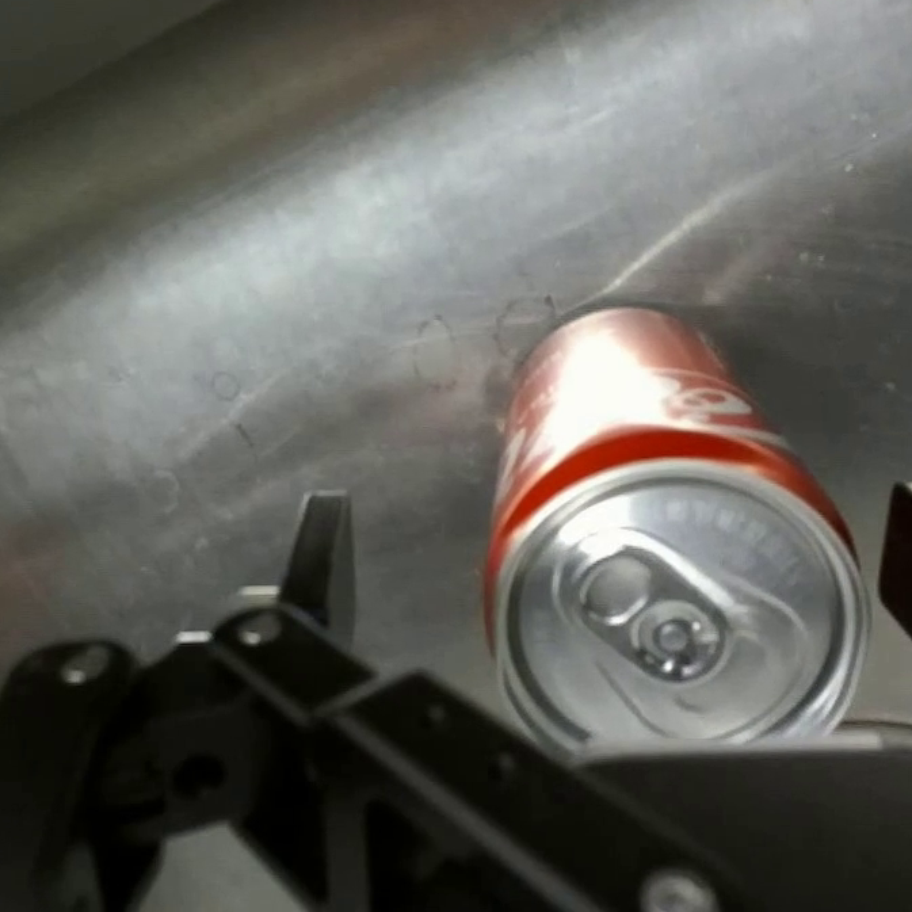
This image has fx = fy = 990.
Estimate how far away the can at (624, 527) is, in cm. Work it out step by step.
Real size ≈ 5.0 cm
Endpoints: (493, 536), (838, 514)
Size in pixels = √((838 − 493)² + (536 − 514)²) = 346 px
Distance = focal length × real size ÷ size in pixels = 990 × 5.0 ÷ 346 = 14.3 cm
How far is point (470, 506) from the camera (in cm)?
25.0
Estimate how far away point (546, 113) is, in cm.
22.2
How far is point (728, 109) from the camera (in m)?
0.22
